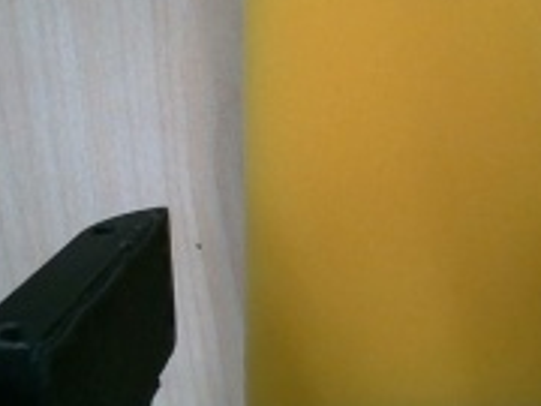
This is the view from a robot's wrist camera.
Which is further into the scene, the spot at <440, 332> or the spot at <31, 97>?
spot at <31, 97>
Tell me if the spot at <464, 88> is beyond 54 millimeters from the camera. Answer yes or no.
yes
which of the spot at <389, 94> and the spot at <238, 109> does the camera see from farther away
spot at <238, 109>
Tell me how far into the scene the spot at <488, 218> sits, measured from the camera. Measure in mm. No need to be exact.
120
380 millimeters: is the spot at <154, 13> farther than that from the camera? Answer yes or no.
no
